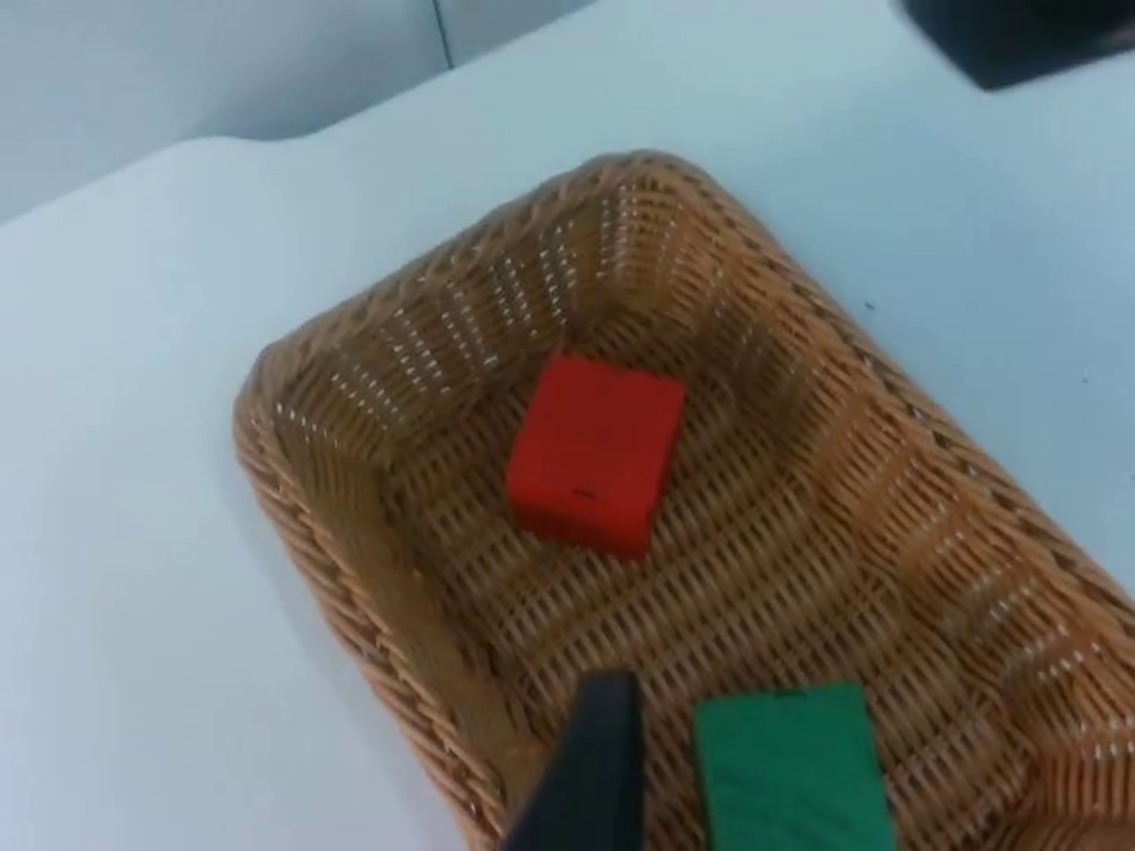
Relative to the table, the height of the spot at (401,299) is 0.07 m.
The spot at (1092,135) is 0.00 m above the table.
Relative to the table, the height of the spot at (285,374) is 0.07 m.
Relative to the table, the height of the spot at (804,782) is 0.06 m.
